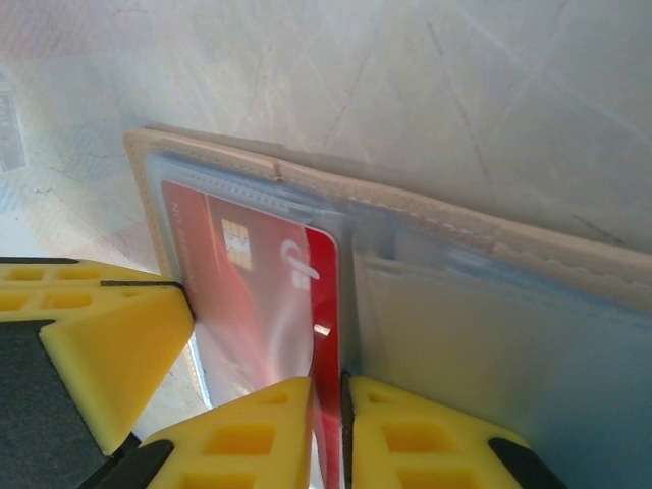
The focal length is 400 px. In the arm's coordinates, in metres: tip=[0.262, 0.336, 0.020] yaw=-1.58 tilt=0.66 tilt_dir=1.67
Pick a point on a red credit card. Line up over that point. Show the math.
Red credit card: pixel (259, 270)
Where the gripper would land: (327, 396)
Offset right in the image ~ -0.019 m
Offset up in the image ~ 0.027 m
Image right, in the arm's axes = (cos(yaw), sin(yaw)) = (cos(-1.58), sin(-1.58)) = (-0.009, -1.000)
Image up, in the arm's axes = (-sin(yaw), cos(yaw)) = (1.000, -0.009)
Move = offset right * image right + offset up * image up = -0.019 * (-0.009, -1.000) + 0.027 * (1.000, -0.009) = (0.027, 0.019) m
Goal = tip + move = (0.262, 0.336) + (0.027, 0.019) = (0.289, 0.355) m
Distance to move = sqrt(0.027**2 + 0.019**2) = 0.033 m
Lined up to begin with (within 0.02 m)? 0.033 >= 0.02, so no
